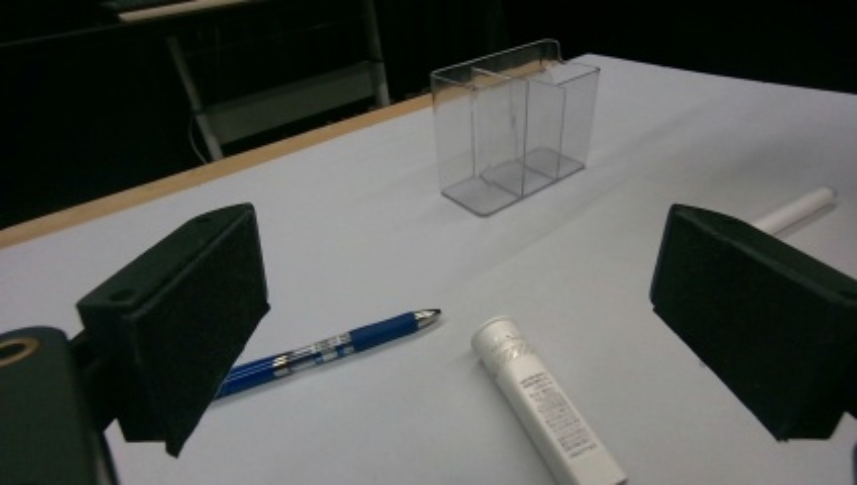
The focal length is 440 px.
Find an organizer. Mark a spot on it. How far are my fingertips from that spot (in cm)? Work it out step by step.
Where the fingertips would meet: at (447, 223), depth ≈ 10.8 cm
Organizer: at (512, 98), depth ≈ 29.4 cm
Ahead = object depth − fingertip depth = 29.4 − 10.8 = 18.6 cm
Right of the fingertips ≈ 5.1 cm
Down from the fingertips ≈ -9.3 cm
Straight-line distance = √(ahead² + right² + down²) = √(18.6² + 5.1² + (-9.3)²) = 21.4 cm
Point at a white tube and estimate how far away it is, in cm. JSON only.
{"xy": [581, 463], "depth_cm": 16.8}
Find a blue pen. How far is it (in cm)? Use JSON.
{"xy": [277, 366], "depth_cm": 23.8}
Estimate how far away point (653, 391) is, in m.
0.21
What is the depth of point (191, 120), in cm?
164.0
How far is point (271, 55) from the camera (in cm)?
201.2
